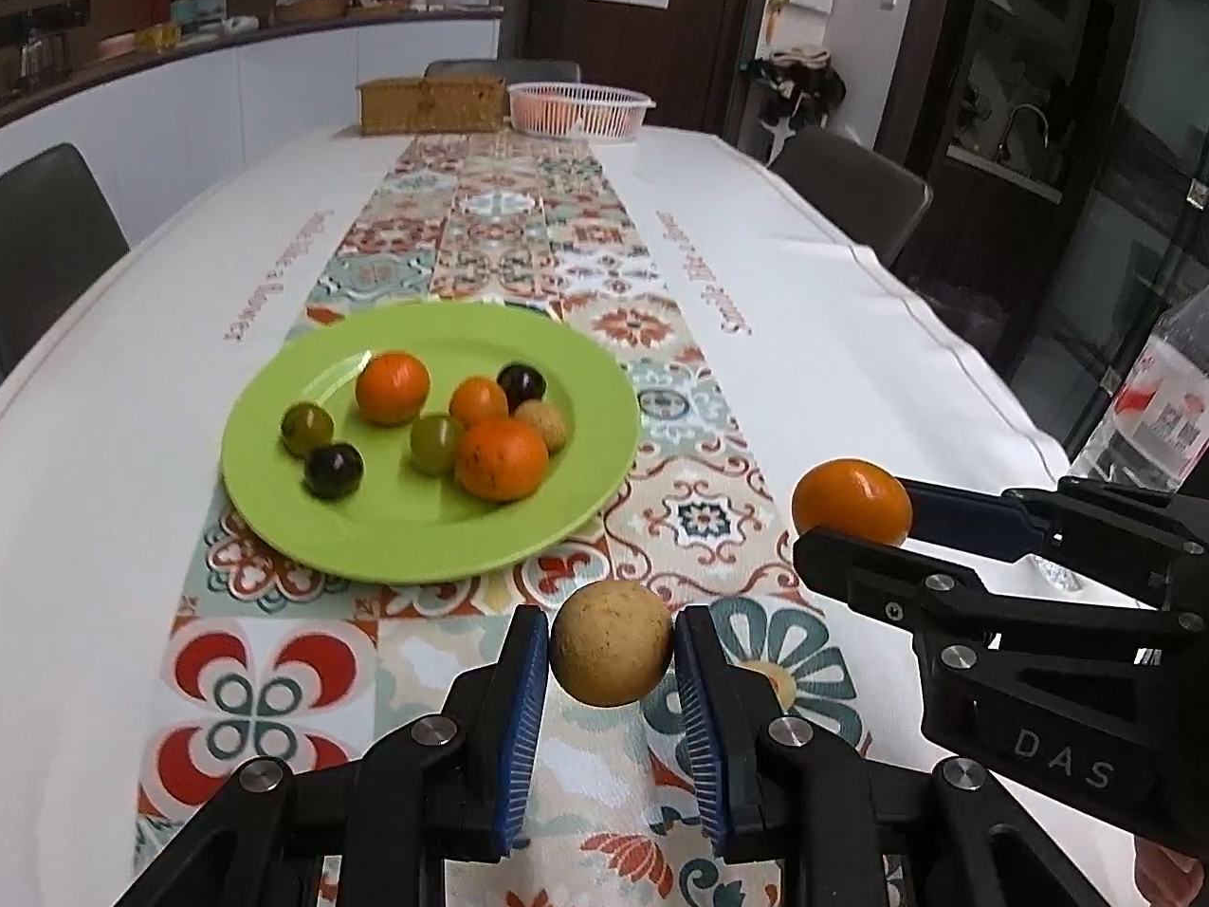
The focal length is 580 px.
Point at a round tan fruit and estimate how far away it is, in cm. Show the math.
Pixel: (610, 643)
Endpoints: (612, 579), (612, 708)
Size in the image = 708 - 579 = 129 px
Actual size: about 2.7 cm
Depth = focal length * actual size / size in the image = 580 * 2.7 / 129 = 12.1 cm
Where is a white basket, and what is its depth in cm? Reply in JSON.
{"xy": [579, 110], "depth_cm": 80.8}
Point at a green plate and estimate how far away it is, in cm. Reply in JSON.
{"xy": [314, 513], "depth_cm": 23.4}
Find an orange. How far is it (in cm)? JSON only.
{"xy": [851, 499], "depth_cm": 15.6}
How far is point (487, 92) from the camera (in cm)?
82.0
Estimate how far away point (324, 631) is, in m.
0.208
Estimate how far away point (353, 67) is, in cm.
140.2
